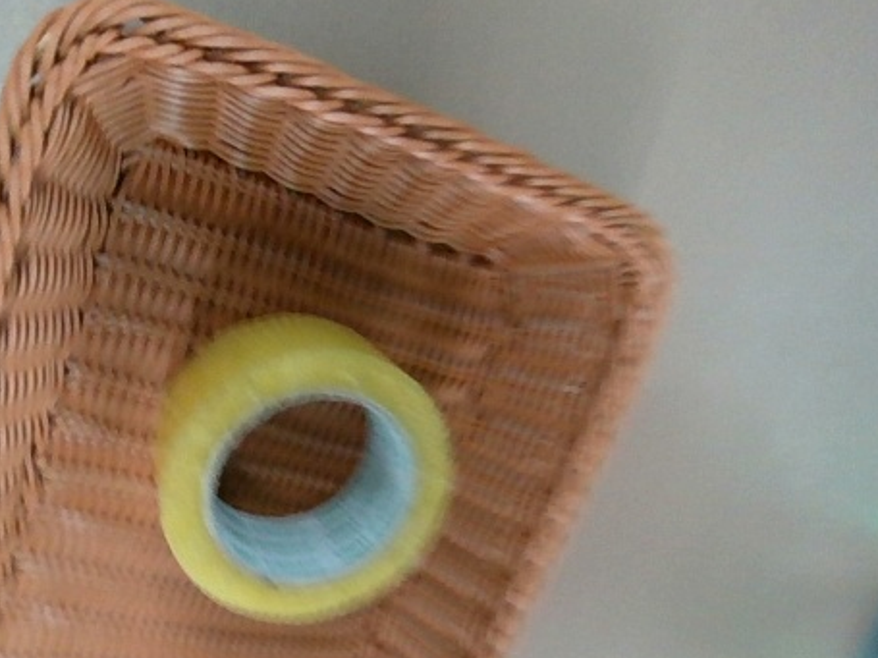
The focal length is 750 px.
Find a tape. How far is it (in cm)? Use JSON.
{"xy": [294, 601], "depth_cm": 29.0}
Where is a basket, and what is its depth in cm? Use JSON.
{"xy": [352, 118], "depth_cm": 23.0}
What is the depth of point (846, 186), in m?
0.37
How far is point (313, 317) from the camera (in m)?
0.30
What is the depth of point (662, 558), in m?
0.41
